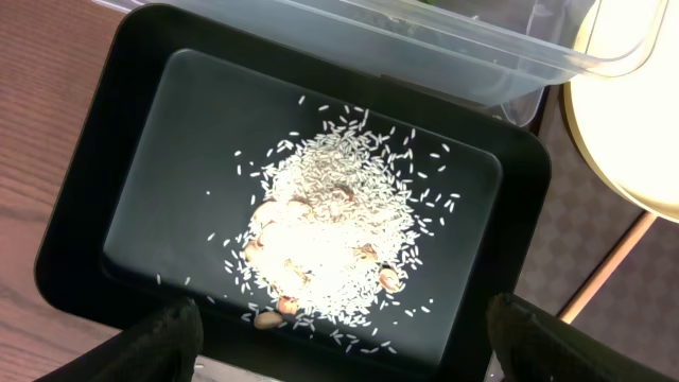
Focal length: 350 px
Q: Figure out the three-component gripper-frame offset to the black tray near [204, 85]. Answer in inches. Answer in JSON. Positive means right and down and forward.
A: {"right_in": -4, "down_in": -1, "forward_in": 7}
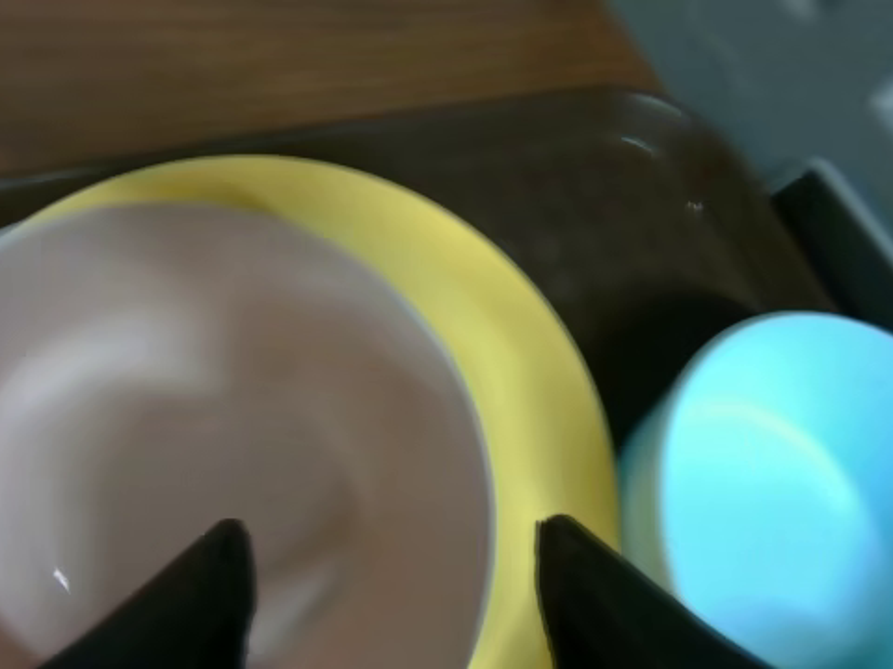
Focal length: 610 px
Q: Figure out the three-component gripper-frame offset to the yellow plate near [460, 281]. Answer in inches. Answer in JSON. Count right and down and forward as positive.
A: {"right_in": 1, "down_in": 0, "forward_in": 4}
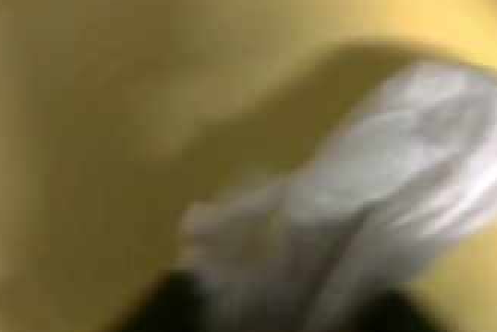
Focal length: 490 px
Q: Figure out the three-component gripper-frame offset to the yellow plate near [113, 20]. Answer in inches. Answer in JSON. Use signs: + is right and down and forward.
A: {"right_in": -1, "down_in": -2, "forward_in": 2}
